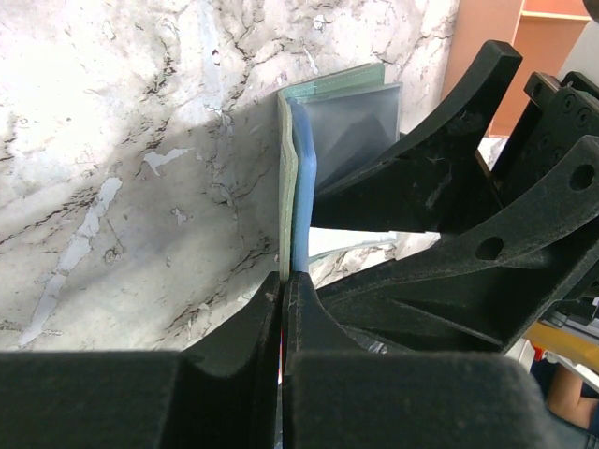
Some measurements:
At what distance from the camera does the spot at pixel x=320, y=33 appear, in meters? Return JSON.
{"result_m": 0.191}
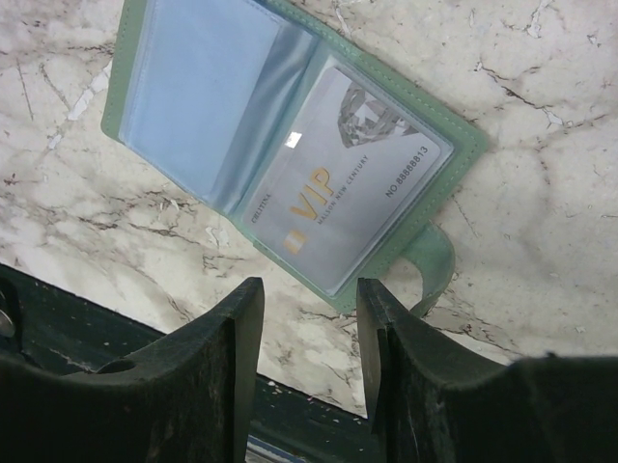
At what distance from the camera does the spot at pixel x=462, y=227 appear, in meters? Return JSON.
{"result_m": 0.174}
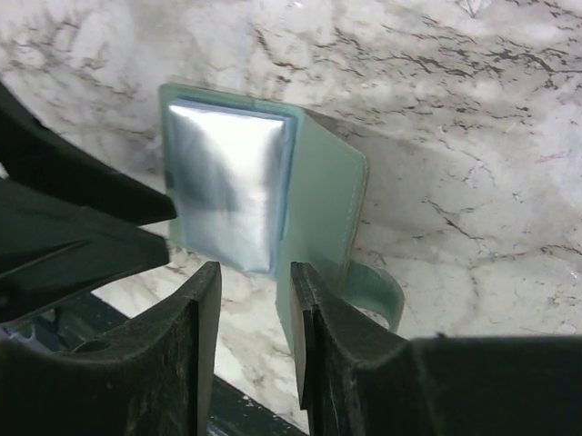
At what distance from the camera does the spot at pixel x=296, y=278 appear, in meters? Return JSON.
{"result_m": 0.123}
